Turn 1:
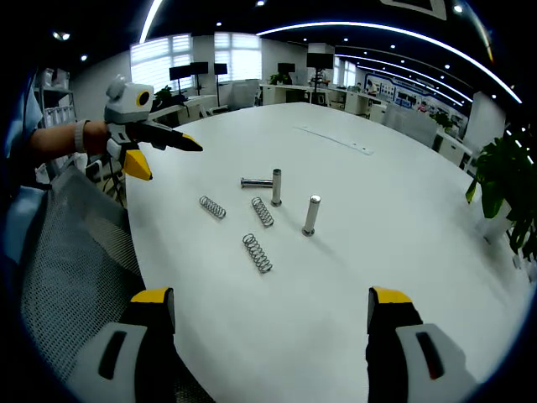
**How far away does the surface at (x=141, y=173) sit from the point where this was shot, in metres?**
0.14

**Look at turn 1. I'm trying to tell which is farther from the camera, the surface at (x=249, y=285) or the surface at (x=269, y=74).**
surface at (x=269, y=74)

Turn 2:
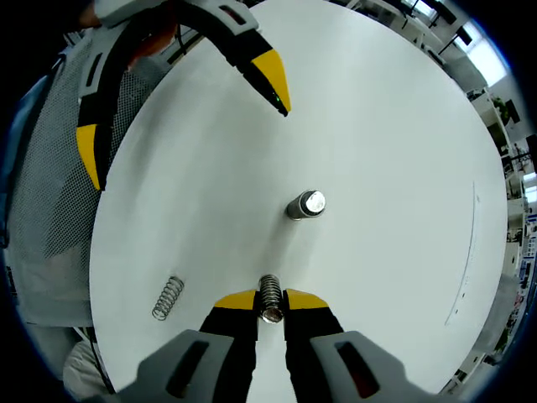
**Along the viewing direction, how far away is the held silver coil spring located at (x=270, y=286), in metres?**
0.12

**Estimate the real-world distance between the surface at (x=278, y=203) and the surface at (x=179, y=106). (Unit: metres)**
0.16

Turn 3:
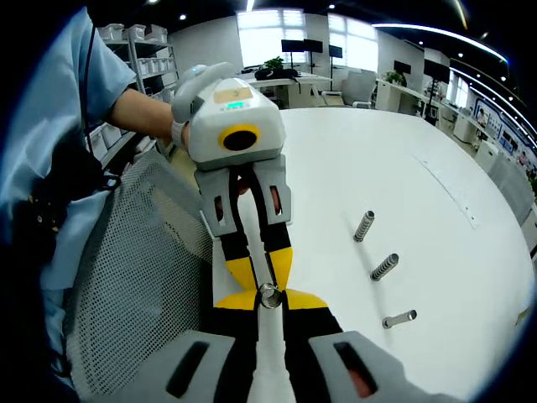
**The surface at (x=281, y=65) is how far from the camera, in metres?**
2.17

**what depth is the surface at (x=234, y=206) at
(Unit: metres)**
0.16

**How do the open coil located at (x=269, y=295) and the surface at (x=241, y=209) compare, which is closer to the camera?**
open coil located at (x=269, y=295)

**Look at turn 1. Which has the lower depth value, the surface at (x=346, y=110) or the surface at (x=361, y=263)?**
surface at (x=361, y=263)

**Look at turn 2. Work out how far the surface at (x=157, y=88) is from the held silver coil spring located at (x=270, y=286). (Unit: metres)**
0.27

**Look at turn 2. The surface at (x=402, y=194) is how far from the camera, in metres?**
0.16

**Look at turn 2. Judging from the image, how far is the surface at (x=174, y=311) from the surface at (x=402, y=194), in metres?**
0.28

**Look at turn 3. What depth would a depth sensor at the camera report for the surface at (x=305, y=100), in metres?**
2.27

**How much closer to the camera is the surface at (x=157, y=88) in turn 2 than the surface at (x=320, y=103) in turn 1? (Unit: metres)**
3.36

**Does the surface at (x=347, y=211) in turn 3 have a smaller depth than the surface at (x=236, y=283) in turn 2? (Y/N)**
N

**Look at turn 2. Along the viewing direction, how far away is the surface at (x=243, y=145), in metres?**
0.16

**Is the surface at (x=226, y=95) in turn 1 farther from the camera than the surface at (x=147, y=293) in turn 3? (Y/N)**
Y

